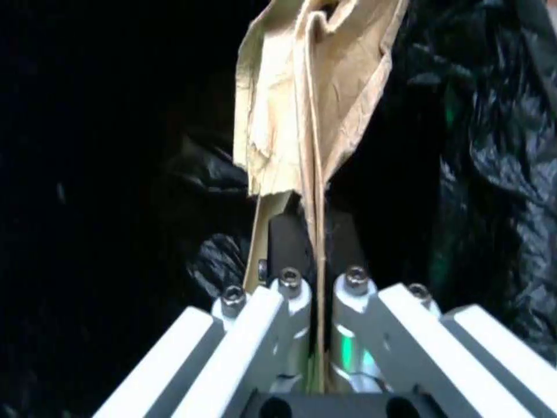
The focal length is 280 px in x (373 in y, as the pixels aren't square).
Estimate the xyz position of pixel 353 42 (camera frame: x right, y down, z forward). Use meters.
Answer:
(0.031, -0.053, 0.120)

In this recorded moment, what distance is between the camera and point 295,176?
122mm

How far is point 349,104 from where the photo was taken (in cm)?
12.6

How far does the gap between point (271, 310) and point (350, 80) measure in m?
0.09

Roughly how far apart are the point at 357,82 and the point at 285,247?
0.06m

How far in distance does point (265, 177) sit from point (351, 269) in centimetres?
5.0

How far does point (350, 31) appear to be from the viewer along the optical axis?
0.388 feet

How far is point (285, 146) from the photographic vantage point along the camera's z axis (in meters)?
0.12

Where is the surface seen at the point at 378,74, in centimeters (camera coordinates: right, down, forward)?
(4.4, -4.5, 12.6)

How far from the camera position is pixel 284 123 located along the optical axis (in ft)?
0.40

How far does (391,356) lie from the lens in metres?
0.08

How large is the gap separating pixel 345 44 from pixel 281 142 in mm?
41

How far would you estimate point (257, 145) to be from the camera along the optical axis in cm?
12.1

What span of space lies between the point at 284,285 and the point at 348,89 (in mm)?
72

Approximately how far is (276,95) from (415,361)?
0.09 metres

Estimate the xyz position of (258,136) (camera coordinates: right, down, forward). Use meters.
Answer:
(-0.009, -0.023, 0.121)

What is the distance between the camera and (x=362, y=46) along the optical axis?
12.3 centimetres

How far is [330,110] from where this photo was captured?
0.401 feet
